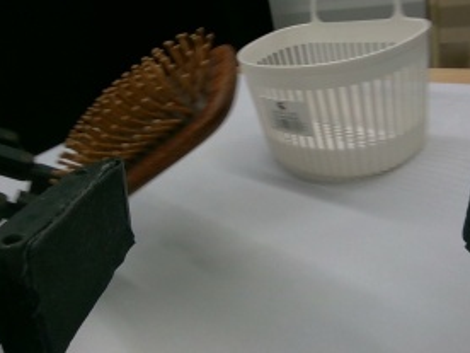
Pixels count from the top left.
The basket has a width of 15.6 cm.
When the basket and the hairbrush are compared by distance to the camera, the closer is the hairbrush.
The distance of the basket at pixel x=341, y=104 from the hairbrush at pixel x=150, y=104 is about 13.1 cm.
